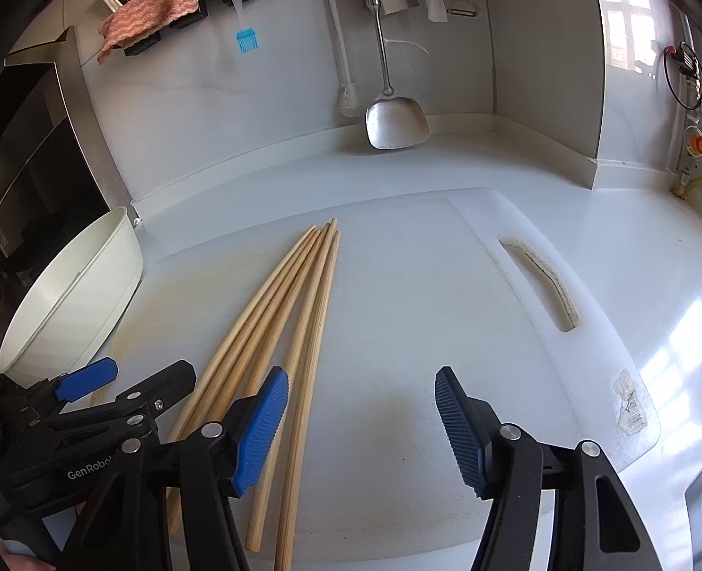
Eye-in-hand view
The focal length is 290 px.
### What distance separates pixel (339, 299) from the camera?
7.2 in

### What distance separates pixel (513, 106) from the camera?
15.1 in

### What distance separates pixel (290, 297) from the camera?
7.2 in

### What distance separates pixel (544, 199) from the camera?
10.2 in

